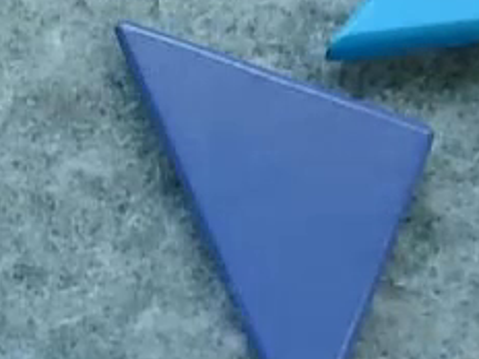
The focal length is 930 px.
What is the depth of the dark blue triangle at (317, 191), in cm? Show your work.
Real size ≈ 3.3 cm
Endpoints: (204, 241), (431, 142)
Size in the image = √((431 − 204)² + (241 − 142)²) = 248 px
Distance = focal length × real size / size in the image = 930 × 3.3 / 248 = 12.4 cm
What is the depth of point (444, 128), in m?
0.135
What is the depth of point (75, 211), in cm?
13.9
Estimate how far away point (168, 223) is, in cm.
13.7
